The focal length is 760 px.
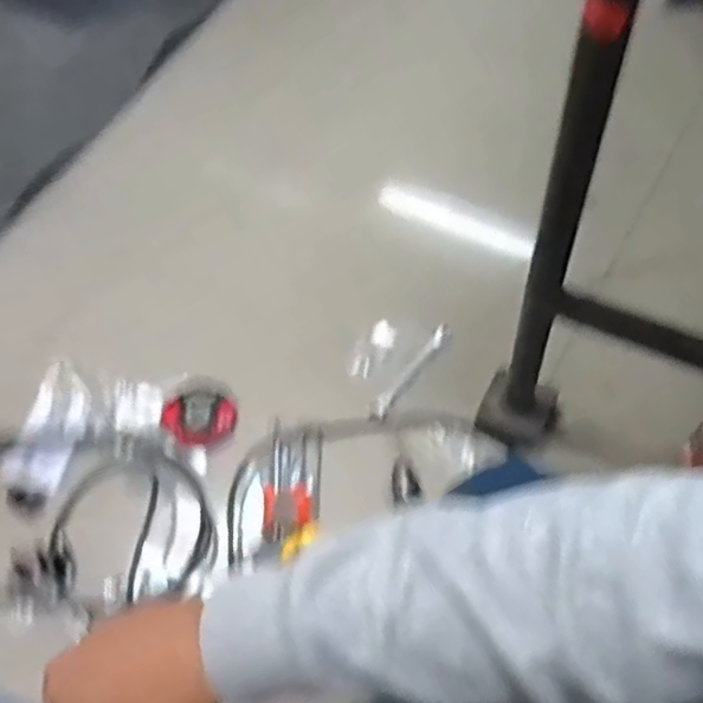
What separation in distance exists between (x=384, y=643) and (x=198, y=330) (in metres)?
0.882

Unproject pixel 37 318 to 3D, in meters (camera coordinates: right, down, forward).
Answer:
(-0.408, -0.037, 1.048)

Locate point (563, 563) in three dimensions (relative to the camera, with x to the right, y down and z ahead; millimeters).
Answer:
(76, 75, 256)

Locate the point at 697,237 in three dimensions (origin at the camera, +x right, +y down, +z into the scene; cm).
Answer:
(57.2, -18.6, 123.4)

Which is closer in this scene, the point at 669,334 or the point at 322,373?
the point at 669,334

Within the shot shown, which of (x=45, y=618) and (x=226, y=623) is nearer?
(x=226, y=623)

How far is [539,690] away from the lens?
25.9 centimetres

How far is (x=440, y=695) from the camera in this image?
27.2 centimetres

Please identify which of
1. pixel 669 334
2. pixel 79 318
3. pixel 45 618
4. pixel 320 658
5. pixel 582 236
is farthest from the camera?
pixel 582 236

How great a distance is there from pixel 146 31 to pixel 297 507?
2.553ft

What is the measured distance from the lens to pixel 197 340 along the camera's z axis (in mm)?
1106

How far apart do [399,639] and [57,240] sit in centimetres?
95.0

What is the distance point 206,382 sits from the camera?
3.169ft

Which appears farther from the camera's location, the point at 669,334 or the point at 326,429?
the point at 326,429

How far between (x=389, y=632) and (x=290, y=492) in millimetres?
609

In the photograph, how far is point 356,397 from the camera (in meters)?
1.116

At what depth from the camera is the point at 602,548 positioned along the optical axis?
0.250 metres

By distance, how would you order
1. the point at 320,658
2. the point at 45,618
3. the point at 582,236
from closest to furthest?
the point at 320,658
the point at 45,618
the point at 582,236

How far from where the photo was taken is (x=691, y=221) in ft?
4.025

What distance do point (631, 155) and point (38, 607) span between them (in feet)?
3.412

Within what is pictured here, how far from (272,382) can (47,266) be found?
13.06 inches

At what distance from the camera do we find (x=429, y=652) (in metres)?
0.270

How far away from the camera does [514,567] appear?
0.264 m
